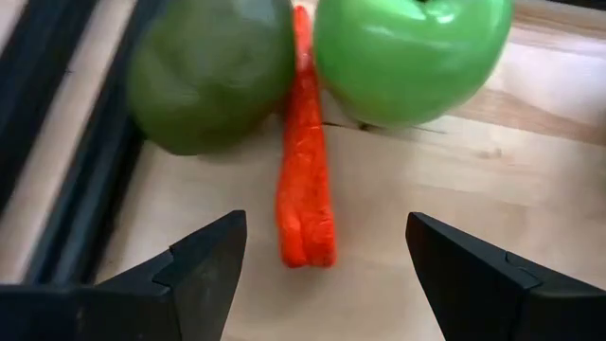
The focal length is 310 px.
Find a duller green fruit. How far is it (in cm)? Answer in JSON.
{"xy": [211, 80], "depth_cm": 12.2}
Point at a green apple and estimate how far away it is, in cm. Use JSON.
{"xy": [409, 57], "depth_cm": 11.8}
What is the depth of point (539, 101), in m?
0.189
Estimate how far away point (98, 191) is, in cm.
14.8
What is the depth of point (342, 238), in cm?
16.2
